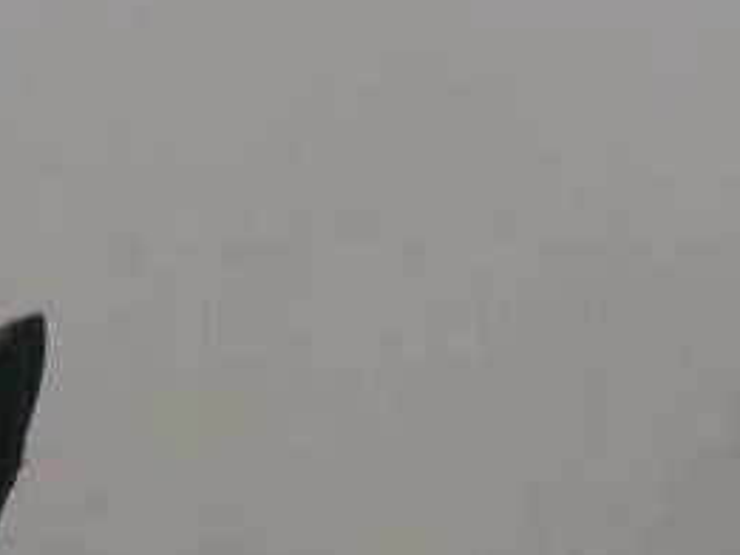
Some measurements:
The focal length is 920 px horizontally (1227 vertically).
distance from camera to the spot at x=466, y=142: 44cm.
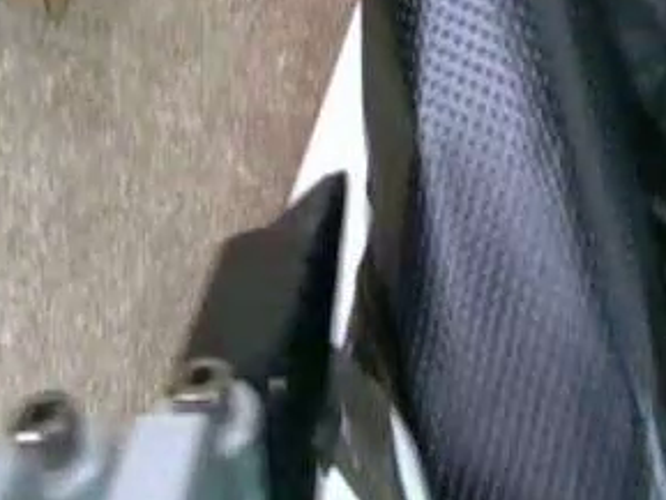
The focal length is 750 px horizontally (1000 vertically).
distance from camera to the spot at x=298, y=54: 35cm.
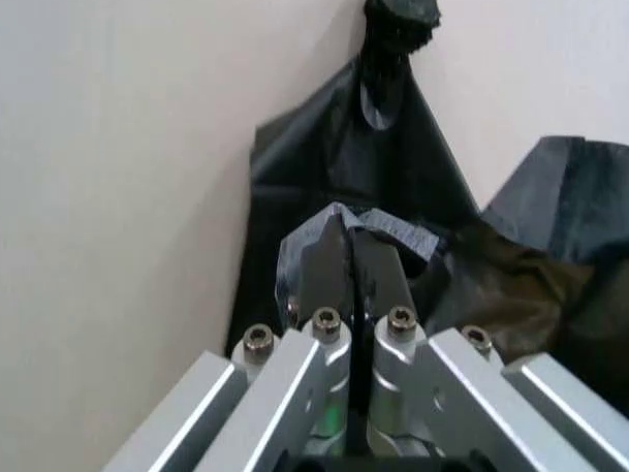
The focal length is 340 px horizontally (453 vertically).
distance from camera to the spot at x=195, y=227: 34cm.
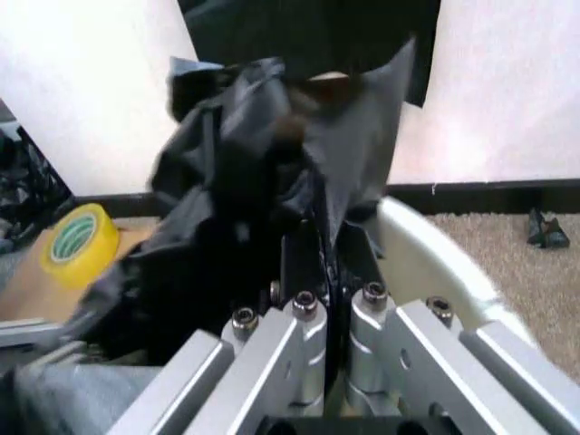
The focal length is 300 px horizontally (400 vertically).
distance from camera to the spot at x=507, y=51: 35cm.
